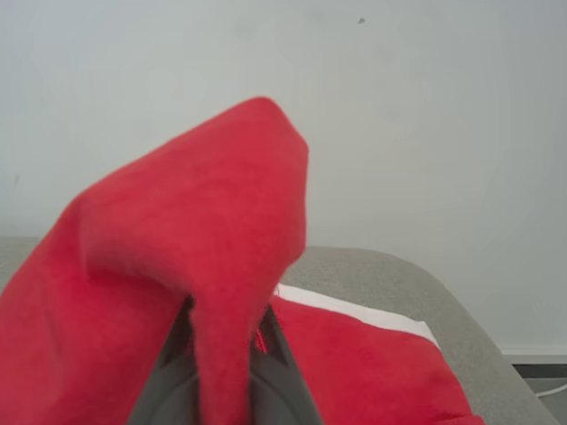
closer to camera: point (503,37) or point (11,38)? Return JSON. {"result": "point (11,38)"}
closer to camera: point (382,234) or point (31,152)? Return JSON. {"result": "point (31,152)"}
closer to camera: point (123,99) or point (564,152)? Return JSON. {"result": "point (123,99)"}
how far away is point (348,207) from the camera in this shot
Answer in cm. A rough figure will do. Return JSON. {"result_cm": 61}
Give an estimate of the distance between point (123,99) and point (348,207). Answer in cm. A rough figure will do. Return JSON. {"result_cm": 31}
